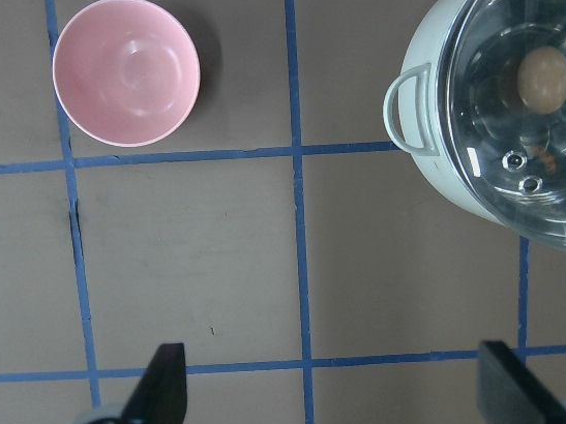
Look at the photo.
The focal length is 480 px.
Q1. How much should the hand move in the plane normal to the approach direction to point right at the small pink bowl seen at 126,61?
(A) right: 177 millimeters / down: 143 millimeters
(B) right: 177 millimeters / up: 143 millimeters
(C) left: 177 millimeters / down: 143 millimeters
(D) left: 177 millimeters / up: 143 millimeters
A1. (D) left: 177 millimeters / up: 143 millimeters

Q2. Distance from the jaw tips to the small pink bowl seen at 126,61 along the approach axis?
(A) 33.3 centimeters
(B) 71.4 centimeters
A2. (A) 33.3 centimeters

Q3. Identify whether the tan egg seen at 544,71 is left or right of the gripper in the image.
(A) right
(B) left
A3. (A) right

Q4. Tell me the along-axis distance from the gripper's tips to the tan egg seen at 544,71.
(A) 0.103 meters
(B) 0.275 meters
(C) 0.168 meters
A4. (B) 0.275 meters

